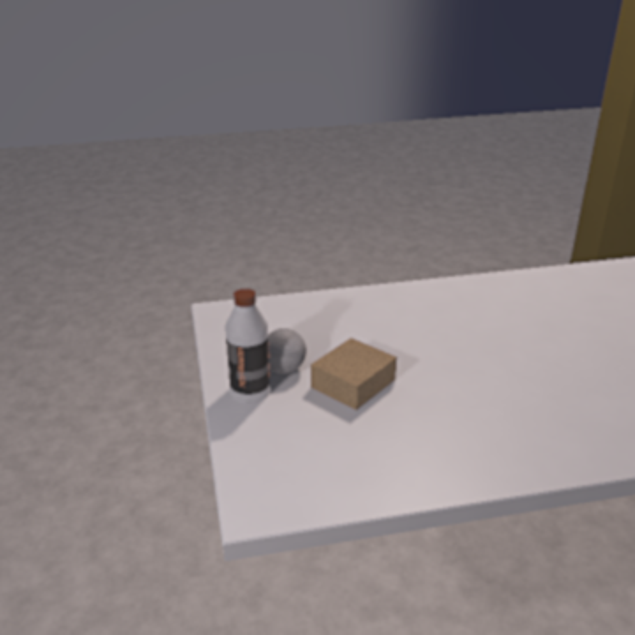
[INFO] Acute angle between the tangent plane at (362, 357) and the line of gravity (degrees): 90
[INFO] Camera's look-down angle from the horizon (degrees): 30
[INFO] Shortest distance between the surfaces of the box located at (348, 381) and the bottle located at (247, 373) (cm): 5.7
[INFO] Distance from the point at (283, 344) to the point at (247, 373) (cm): 7.6
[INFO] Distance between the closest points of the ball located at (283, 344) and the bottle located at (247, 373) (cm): 1.0
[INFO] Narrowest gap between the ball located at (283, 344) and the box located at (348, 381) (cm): 2.6
